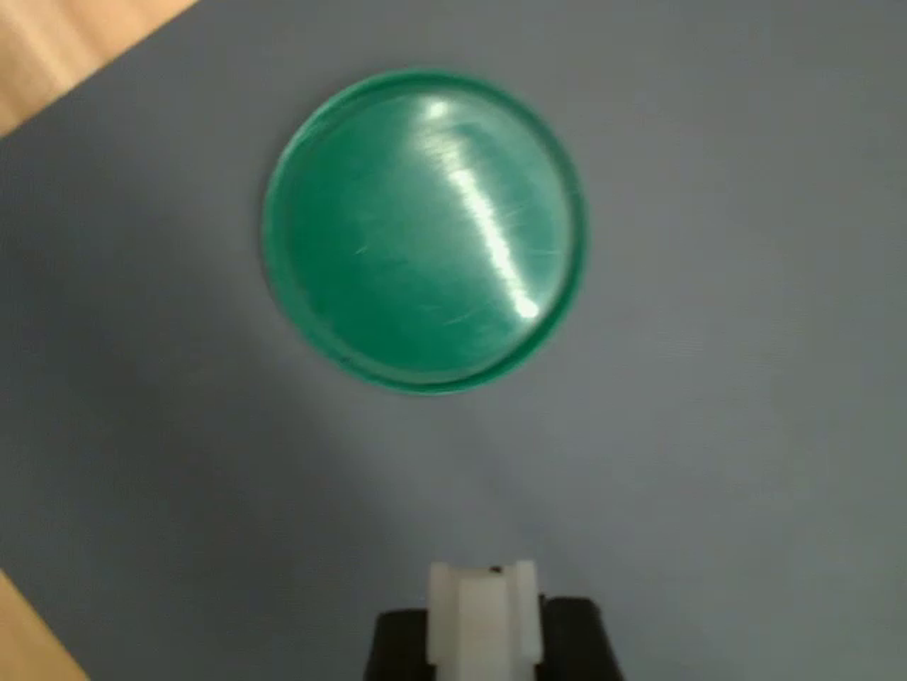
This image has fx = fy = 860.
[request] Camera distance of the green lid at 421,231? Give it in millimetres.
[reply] In camera coordinates, the green lid at 421,231 has a depth of 241 mm.
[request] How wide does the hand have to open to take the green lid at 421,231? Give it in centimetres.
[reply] The physical width of the green lid at 421,231 comes out to 9.0 cm.
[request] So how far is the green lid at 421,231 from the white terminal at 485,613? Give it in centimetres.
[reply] The vector from the green lid at 421,231 to the white terminal at 485,613 has a length of 15.0 cm.
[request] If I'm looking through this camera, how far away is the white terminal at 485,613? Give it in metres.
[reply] The white terminal at 485,613 lies at roughly 0.106 m from the camera.
